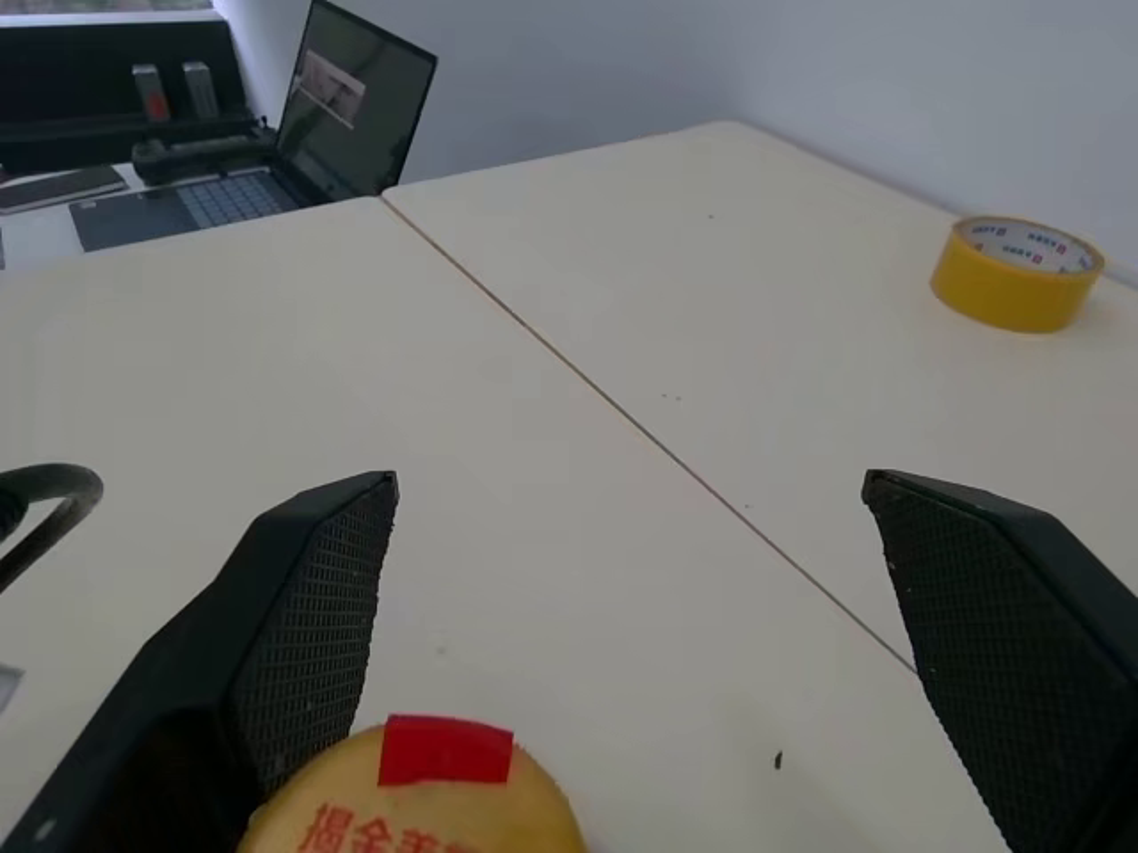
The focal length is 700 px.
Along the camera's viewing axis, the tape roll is 16.3 in out.
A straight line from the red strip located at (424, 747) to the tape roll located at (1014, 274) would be 18.4 in long.
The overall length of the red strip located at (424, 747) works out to 0.5 in.
